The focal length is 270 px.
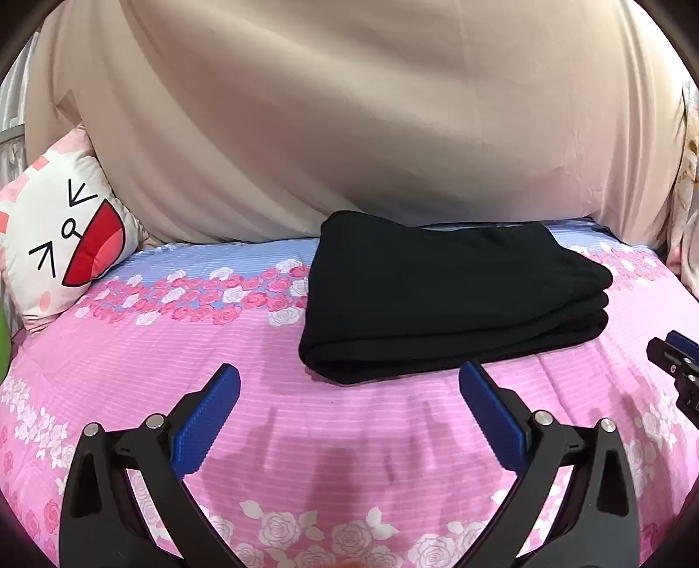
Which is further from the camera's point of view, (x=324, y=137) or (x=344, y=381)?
(x=324, y=137)

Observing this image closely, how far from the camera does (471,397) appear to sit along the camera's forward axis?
0.336ft

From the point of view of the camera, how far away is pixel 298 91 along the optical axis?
24.5cm

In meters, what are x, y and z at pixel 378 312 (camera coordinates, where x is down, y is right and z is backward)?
(0.019, 0.023, -0.194)

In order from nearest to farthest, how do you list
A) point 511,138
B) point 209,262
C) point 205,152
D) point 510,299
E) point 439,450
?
point 439,450, point 510,299, point 511,138, point 205,152, point 209,262

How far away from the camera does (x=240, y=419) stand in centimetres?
17.4

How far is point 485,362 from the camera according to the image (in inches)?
8.15

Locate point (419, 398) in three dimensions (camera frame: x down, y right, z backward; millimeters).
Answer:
(86, 56, -189)

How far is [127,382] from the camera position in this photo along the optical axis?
0.193 metres

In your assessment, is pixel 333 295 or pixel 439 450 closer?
pixel 439 450

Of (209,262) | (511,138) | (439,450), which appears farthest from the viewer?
(209,262)

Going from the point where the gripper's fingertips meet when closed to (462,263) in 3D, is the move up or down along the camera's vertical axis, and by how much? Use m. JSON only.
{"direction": "up", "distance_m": 0.057}

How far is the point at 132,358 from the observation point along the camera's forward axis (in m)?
0.222

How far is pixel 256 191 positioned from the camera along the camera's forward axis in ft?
1.236

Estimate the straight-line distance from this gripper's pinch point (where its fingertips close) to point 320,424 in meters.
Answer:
0.079

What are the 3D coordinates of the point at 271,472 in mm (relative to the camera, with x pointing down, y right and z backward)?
(121, -49, -139)

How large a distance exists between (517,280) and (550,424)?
0.193 meters

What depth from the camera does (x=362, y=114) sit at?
0.866ft

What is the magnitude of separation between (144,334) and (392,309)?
292mm

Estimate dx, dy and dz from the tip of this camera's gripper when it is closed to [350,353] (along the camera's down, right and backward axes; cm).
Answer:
(1.2, 0.3, -5.1)

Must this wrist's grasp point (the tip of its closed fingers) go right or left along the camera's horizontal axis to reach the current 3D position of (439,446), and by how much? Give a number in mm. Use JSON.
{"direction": "right", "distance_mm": 62}

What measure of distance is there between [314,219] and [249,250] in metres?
0.128

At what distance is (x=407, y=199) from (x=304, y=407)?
0.987ft

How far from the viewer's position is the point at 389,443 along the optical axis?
0.517 feet

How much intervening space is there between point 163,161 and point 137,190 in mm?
108

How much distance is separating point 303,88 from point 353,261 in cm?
20.9

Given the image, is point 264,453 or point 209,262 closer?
point 264,453
